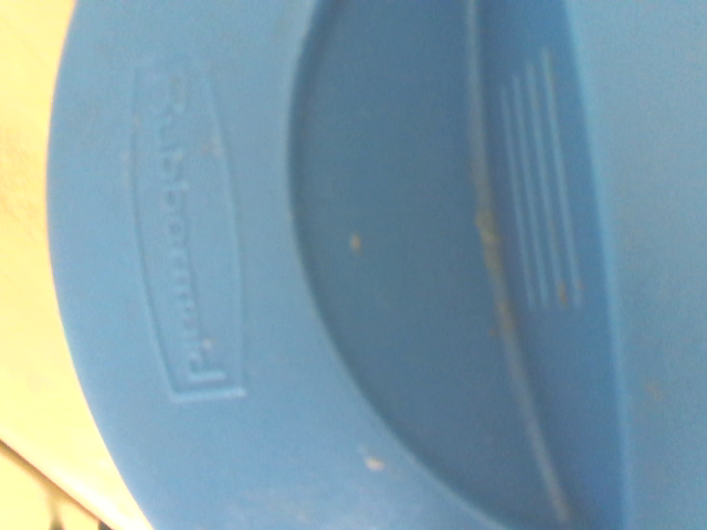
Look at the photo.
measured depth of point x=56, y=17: 29.9 cm.
